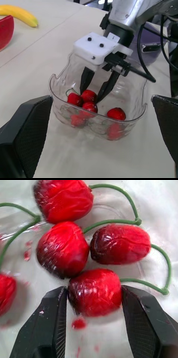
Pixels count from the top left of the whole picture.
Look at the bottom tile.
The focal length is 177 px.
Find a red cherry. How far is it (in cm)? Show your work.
Location: (95, 292)
Endpoints: (68, 295), (121, 289)
Apparent size = √((121 − 68)² + (295 − 289)²) = 53 px
Real size ≈ 2.9 cm
Distance = focal length × real size ÷ apparent size = 177 × 2.9 ÷ 53 = 9.7 cm
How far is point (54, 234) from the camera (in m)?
0.095
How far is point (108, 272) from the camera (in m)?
0.095
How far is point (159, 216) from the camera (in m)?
0.111
